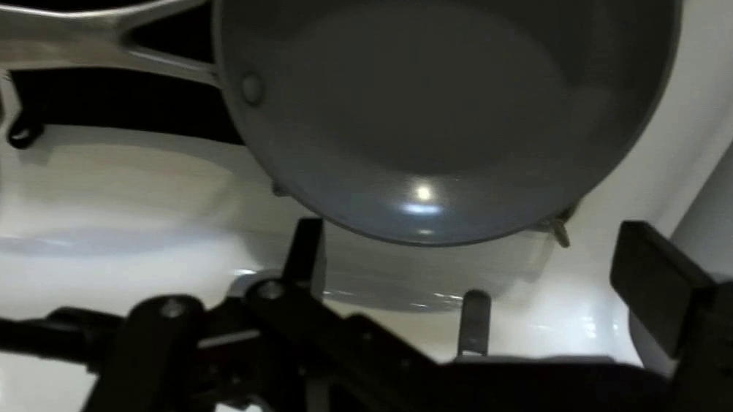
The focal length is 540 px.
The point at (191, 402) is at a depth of 9 centimeters.
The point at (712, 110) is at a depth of 33 centimeters.
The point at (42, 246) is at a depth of 40 centimeters.
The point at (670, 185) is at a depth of 36 centimeters.
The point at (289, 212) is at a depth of 37 centimeters.
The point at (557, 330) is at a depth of 43 centimeters.
